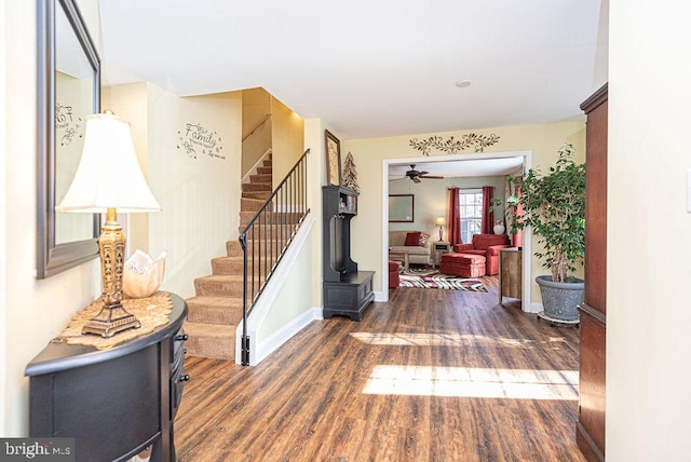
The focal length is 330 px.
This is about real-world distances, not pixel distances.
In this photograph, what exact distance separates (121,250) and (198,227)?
102 inches

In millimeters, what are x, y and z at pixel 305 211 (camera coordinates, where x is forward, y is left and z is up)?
(4188, 510, 252)

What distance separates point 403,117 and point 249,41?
85.6 inches

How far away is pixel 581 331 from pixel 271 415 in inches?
72.7

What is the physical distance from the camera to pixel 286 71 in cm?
279

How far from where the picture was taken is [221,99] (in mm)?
3883

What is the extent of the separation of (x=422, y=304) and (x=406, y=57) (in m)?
3.40

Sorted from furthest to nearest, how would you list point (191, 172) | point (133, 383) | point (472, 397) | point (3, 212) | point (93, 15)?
point (191, 172) → point (472, 397) → point (93, 15) → point (133, 383) → point (3, 212)

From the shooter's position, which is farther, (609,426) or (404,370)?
(404,370)

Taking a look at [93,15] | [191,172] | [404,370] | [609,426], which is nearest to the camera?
[609,426]

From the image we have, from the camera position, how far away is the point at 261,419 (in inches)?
77.8

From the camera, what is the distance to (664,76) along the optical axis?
3.23 feet

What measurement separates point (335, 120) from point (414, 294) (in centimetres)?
312

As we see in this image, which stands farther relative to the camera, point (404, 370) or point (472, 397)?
point (404, 370)

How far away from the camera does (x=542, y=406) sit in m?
2.12

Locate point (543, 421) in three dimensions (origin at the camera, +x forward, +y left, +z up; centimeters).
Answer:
(196, -117, -112)

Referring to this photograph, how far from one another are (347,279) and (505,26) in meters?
3.14

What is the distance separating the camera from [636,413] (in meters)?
1.14

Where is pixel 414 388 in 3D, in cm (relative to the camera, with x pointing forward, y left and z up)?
(236, -49, -112)

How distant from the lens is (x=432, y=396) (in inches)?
88.4

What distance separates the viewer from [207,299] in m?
3.36

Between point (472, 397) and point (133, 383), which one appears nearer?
point (133, 383)

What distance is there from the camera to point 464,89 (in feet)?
10.4
